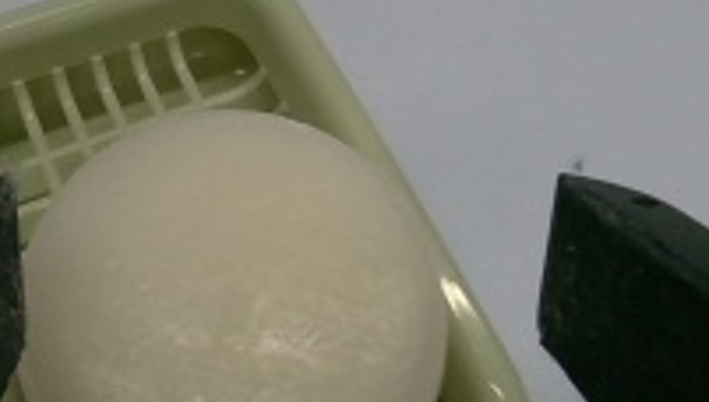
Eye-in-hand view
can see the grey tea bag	no
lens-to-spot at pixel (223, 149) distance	119 mm
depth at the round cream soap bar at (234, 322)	110 mm
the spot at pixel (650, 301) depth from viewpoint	86 mm
